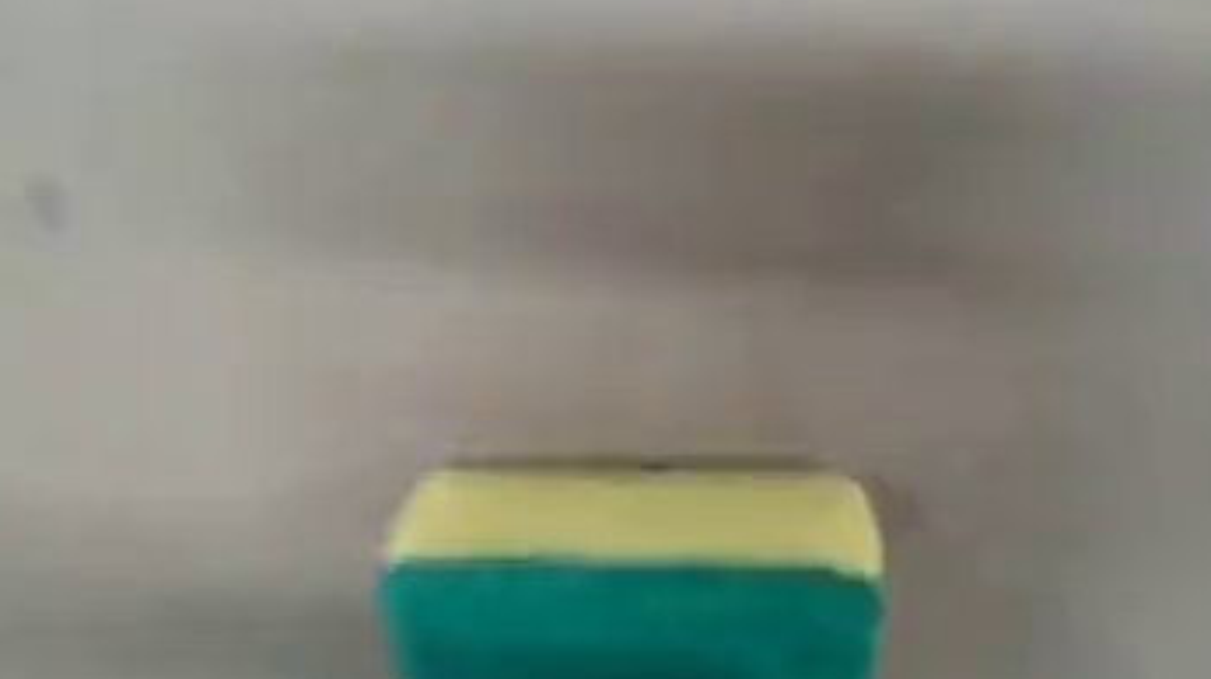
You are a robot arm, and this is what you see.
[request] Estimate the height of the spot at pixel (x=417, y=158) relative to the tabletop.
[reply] It's 0.0 centimeters up.
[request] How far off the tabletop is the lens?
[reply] It's 19.6 centimeters up.
